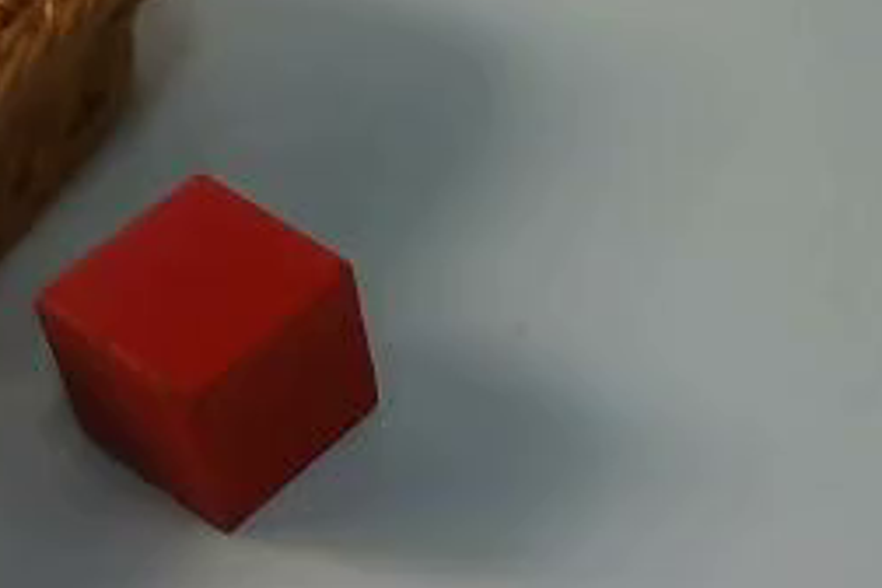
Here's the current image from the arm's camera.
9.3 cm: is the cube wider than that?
No

